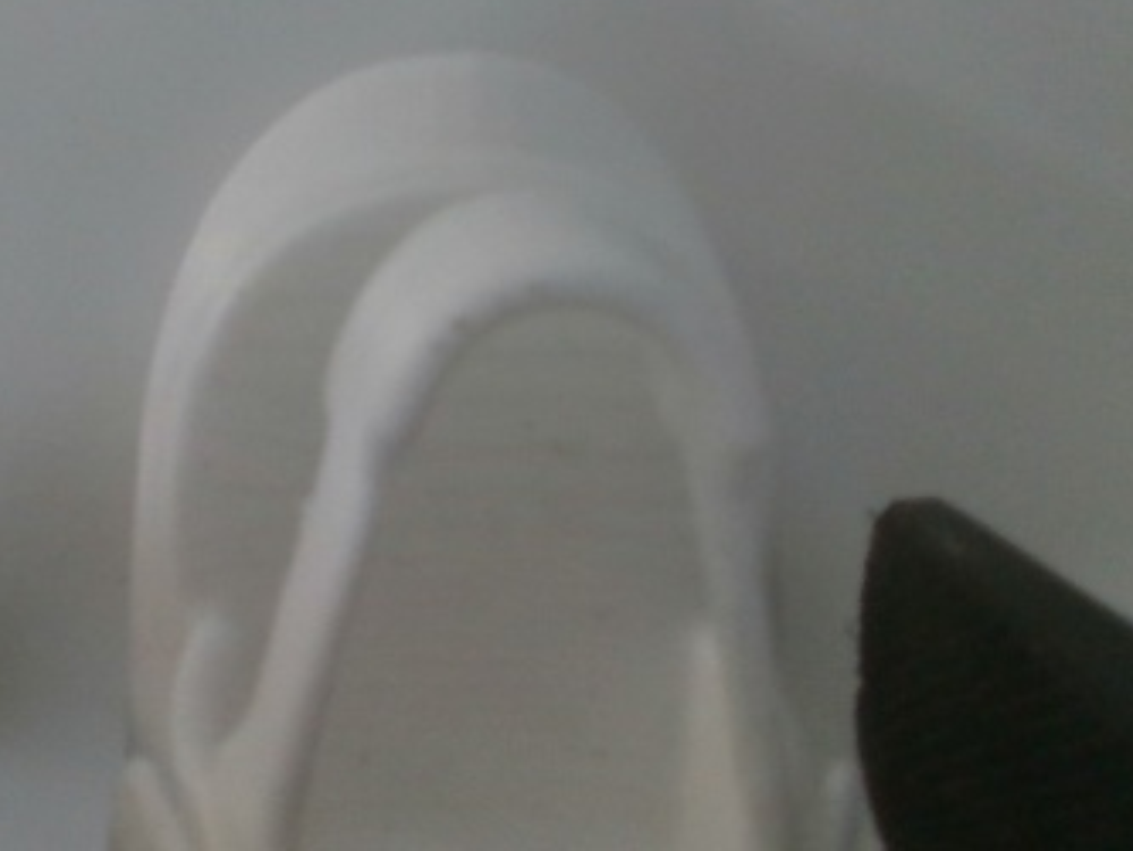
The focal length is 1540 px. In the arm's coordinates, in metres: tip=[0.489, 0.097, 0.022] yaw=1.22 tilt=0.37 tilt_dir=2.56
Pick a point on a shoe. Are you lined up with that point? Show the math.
Shoe: pixel (444, 481)
Where the gripper would land: (382, 566)
Offset right in the picture ≈ 0.006 m
Offset up in the picture ≈ 0.007 m
Picture right, in the arm's axes = (cos(yaw), sin(yaw)) = (cos(1.22), sin(1.22)) = (0.344, 0.939)
Picture up, in the arm's axes = (-sin(yaw), cos(yaw)) = (-0.939, 0.344)
Move = offset right × picture right + offset up × picture up = 0.006 × (0.344, 0.939) + 0.007 × (-0.939, 0.344) = (-0.005, 0.008) m
Target = tip + move = (0.489, 0.097) + (-0.005, 0.008) = (0.484, 0.105) m
Length of the move = √((-0.005)² + 0.008²) = 0.009 m
Lined up (within 0.02 m)? 0.009 < 0.02, so yes
